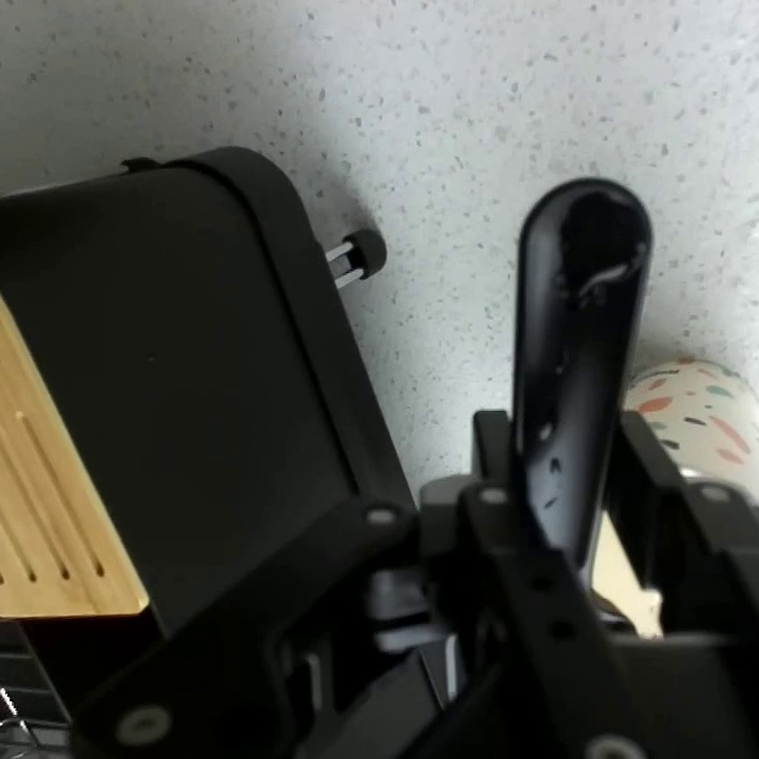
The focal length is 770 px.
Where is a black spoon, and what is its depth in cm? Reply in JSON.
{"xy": [584, 285], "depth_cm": 12.4}
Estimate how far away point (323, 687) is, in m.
0.098
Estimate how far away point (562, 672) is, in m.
0.081
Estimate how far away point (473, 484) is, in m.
0.132
